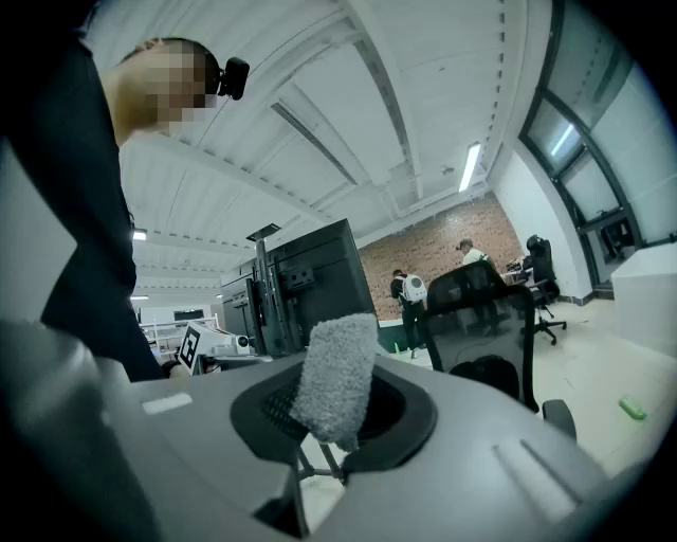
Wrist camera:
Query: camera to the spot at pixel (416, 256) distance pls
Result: About 337 cm.
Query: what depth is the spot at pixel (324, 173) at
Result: About 204 cm.
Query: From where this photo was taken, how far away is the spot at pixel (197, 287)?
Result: About 390 cm.
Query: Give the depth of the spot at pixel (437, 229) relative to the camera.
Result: About 318 cm.
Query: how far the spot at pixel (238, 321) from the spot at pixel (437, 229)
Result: About 384 cm.
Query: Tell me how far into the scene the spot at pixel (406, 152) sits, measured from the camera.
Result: About 189 cm.
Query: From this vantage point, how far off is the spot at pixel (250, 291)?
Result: About 93 cm.
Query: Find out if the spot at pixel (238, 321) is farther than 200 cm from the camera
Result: No.
